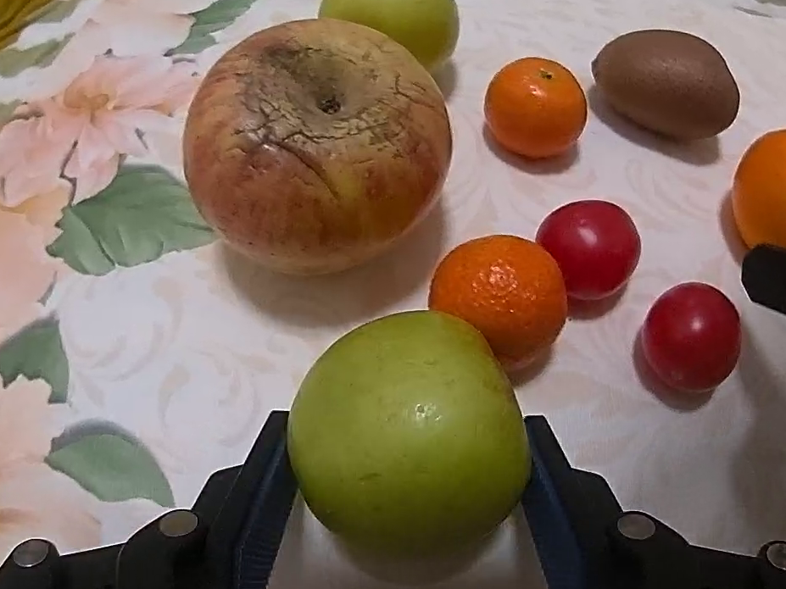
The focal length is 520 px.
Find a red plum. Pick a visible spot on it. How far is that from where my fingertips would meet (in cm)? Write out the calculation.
Where the fingertips would meet: pixel (409, 428), depth: about 13.1 cm
Red plum: pixel (589, 249), depth: about 14.0 cm
Forward = object depth - fingertip depth = 14.0 - 13.1 = 0.9 cm
Right of the fingertips: about 5.0 cm
Down from the fingertips: about -4.7 cm
Distance = sqrt(forward^2 + right^2 + down^2) = sqrt(0.9^2 + 5.0^2 + (-4.7)^2) = 6.9 cm
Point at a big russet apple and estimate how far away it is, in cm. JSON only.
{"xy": [320, 147], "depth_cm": 11.0}
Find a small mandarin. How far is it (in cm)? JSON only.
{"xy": [498, 296], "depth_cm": 12.2}
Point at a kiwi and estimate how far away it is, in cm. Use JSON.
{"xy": [666, 84], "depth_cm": 17.3}
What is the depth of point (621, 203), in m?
0.178
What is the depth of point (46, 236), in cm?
15.8
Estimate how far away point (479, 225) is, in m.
0.169
